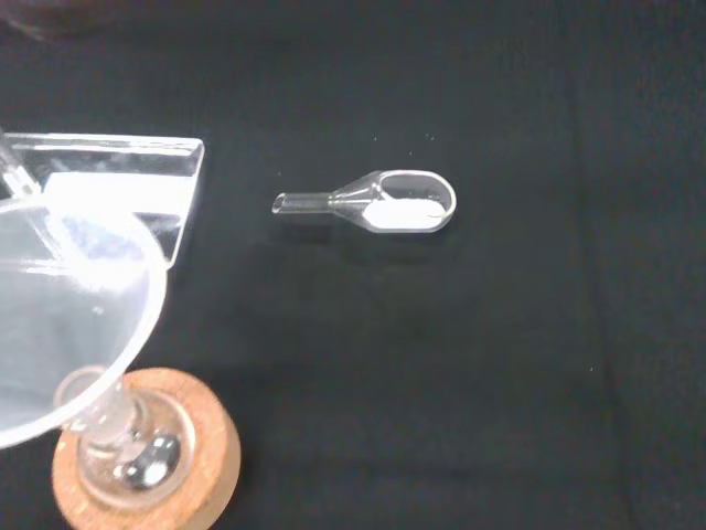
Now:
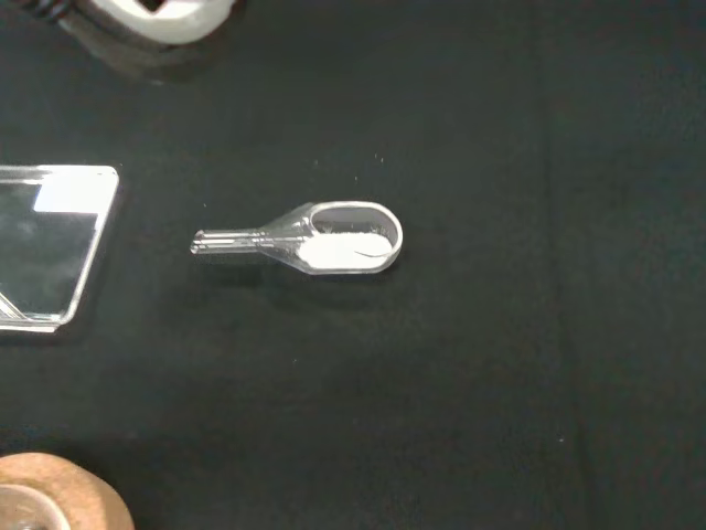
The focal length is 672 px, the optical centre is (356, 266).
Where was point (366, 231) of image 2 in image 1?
[423, 197]
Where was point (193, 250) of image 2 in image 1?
[275, 210]
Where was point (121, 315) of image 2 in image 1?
[214, 264]
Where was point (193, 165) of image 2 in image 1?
[268, 139]
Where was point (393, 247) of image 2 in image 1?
[446, 211]
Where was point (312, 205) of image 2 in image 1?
[380, 173]
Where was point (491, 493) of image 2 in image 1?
[531, 409]
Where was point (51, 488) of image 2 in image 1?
[177, 396]
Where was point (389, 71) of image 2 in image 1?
[438, 62]
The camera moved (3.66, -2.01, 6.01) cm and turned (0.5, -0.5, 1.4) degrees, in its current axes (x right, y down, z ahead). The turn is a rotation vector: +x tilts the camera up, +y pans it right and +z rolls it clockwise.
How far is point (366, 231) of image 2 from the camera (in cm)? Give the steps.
In image 1: (423, 197)
Lens distortion: small
With the camera's turn undone = (423, 197) rotated by (-0.5, 0.5, -1.4) degrees = (427, 201)
Shift in x = 427 − 366 = 61 px
Pixels from centre = 427 − 356 = 71 px
Depth = (focal length × move right − pixels from centre × move ahead) ÷ shift = (672 × 3.66 − 71 × 6.01) ÷ 61 = (2459.52 − 426.71) ÷ 61 = 2032.81 ÷ 61 = 33.3 cm
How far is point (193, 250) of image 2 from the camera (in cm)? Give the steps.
In image 1: (275, 210)
Lens distortion: small
With the camera's turn undone = (275, 210) rotated by (-0.5, 0.5, -1.4) degrees = (280, 218)
Shift in x = 280 − 193 = 87 px
Pixels from centre = 280 − 356 = -76 px
Depth = (focal length × move right − pixels from centre × move ahead) ÷ shift = (672 × 3.66 − (-76) × 6.01) ÷ 87 = (2459.52 − (-456.76)) ÷ 87 = 2916.28 ÷ 87 = 33.5 cm
